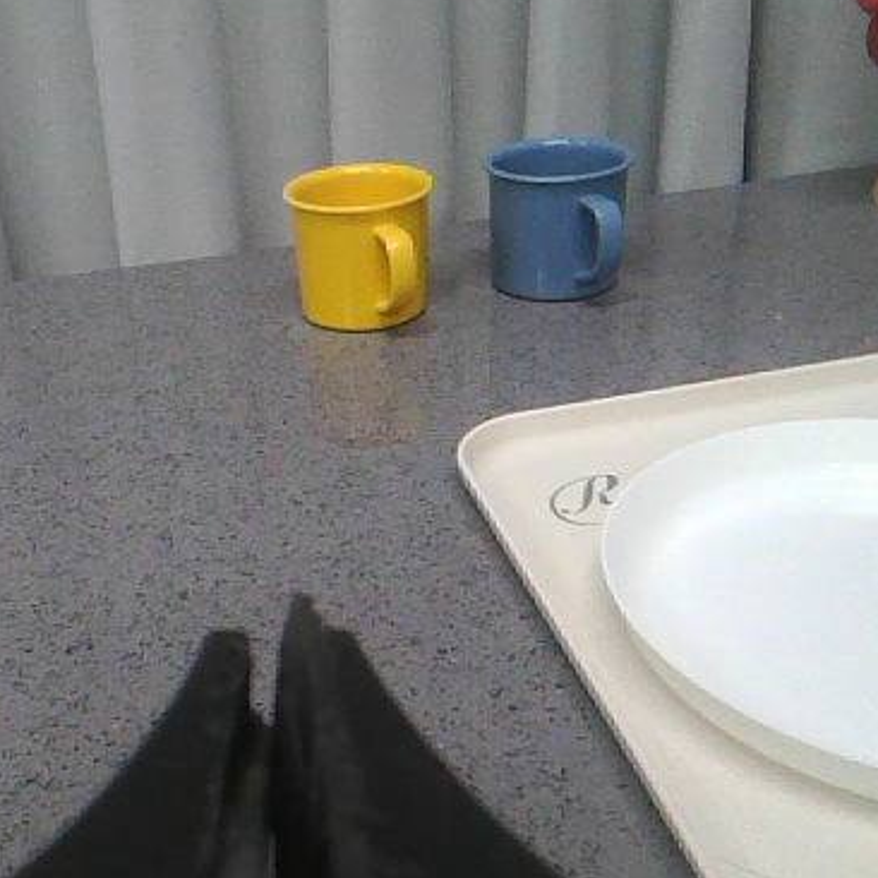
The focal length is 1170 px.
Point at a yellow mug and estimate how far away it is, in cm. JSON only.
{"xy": [361, 212], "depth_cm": 57.1}
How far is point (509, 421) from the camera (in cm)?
48.1
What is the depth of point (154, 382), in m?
0.575
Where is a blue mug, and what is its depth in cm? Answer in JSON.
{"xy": [557, 188], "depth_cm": 58.5}
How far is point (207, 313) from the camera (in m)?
0.649
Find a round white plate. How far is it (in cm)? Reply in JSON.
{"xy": [828, 581], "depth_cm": 38.3}
